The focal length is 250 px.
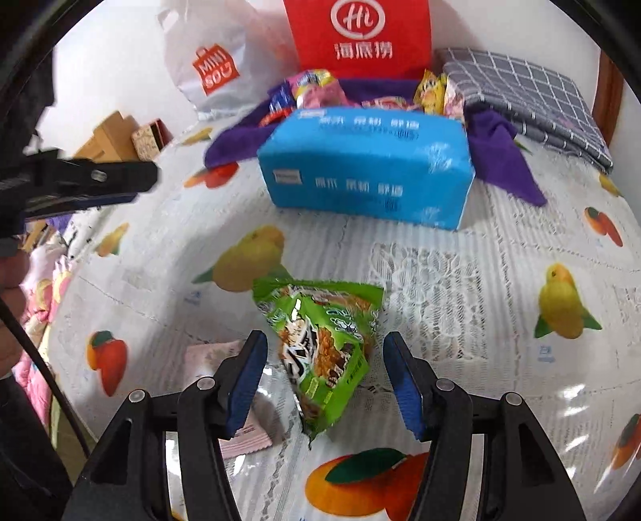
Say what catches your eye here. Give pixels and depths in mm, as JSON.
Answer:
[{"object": "fruit-print tablecloth", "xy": [441, 289], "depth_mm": 143}, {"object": "pink packet", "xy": [203, 361], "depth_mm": 138}, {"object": "green snack packet", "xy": [321, 345], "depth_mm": 88}]

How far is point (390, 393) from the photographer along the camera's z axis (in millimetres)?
116

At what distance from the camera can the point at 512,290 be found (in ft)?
0.43

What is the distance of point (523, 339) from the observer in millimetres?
113

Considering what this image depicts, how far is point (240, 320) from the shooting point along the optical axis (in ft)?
0.50

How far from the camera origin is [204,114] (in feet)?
1.33

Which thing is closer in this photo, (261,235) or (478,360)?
(478,360)

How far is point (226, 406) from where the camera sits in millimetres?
64

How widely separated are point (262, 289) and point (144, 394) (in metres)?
0.07

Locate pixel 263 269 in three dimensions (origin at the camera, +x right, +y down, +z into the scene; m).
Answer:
(-0.044, -0.002, 0.172)

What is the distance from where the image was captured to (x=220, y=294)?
0.17 metres

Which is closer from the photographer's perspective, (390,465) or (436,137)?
(390,465)

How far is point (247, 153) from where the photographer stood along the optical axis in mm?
262

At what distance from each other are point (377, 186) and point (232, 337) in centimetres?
13.8

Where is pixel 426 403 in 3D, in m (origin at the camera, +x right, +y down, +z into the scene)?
(0.031, 0.041, 0.065)

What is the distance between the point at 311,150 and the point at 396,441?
18.3 cm

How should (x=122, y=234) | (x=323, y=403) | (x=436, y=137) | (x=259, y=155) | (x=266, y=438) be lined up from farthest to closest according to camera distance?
(x=122, y=234) > (x=259, y=155) > (x=436, y=137) > (x=266, y=438) > (x=323, y=403)

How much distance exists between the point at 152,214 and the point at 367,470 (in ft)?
1.10
